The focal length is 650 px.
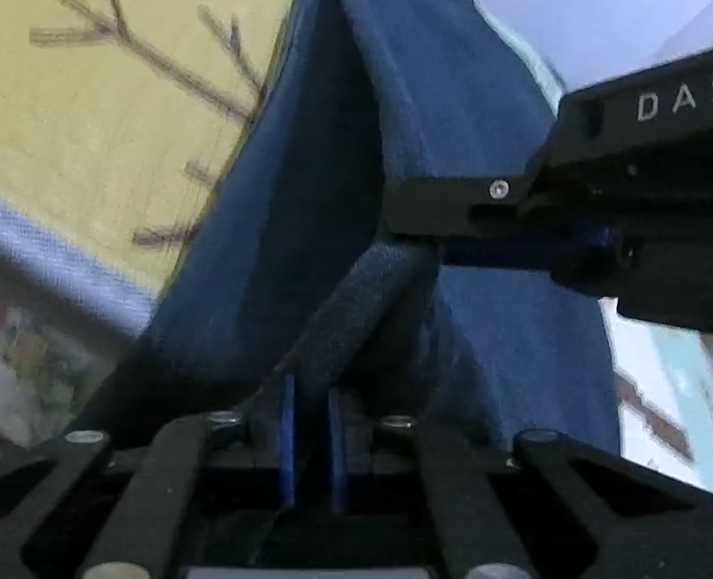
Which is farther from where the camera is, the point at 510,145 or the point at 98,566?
the point at 510,145

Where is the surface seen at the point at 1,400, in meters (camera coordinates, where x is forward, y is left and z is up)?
(0.614, 0.372, -0.129)

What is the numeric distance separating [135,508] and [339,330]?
5.7 cm

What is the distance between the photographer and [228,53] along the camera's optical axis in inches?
10.93

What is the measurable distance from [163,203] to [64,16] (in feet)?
0.284

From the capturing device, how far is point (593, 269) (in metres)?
0.138

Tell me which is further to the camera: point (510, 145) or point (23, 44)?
point (510, 145)

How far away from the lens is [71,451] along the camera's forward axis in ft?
0.269

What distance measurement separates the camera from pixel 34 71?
0.188 metres

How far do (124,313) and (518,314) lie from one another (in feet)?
0.614

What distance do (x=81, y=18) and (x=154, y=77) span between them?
0.037 m

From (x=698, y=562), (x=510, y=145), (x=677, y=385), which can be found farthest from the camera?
(x=677, y=385)

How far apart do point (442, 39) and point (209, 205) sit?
13.21 inches

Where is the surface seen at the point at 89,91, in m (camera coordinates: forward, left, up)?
(0.203, 0.092, 0.066)

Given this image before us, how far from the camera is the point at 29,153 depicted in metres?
0.174

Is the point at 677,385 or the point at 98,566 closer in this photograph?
the point at 98,566

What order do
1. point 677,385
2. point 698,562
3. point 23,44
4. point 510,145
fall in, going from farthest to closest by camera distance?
point 677,385, point 510,145, point 23,44, point 698,562

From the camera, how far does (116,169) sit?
19.8 centimetres

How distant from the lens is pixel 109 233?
0.606 ft

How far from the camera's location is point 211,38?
0.897ft

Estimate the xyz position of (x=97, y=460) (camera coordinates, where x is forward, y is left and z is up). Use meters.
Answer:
(0.081, 0.034, -0.024)

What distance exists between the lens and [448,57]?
46.6cm

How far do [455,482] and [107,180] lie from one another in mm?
155
